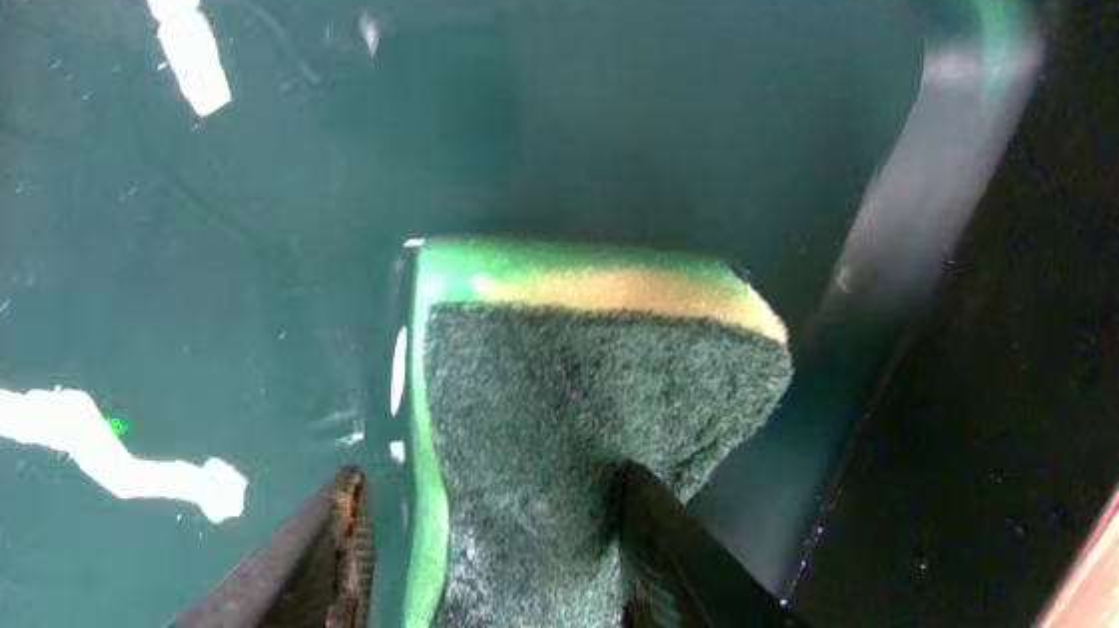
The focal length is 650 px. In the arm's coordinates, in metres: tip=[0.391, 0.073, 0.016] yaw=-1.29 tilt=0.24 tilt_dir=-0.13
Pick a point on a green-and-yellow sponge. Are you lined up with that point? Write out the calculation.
Green-and-yellow sponge: pixel (595, 407)
Going straight down, the gripper lands at: (488, 499)
Gap right in the image ≈ 0.014 m
Gap up in the image ≈ 0.017 m
Image right, in the arm's axes = (cos(yaw), sin(yaw)) = (cos(-1.29), sin(-1.29)) = (0.277, -0.961)
Image up, in the arm's axes = (-sin(yaw), cos(yaw)) = (0.961, 0.277)
Move = gap right × image right + gap up × image up = 0.014 × (0.277, -0.961) + 0.017 × (0.961, 0.277) = (0.020, -0.009) m
Target = tip + move = (0.391, 0.073) + (0.020, -0.009) = (0.411, 0.064) m
Length of the move = √(0.020² + (-0.009)²) = 0.022 m
Lined up (within 0.02 m)? 0.022 ≥ 0.02, so no
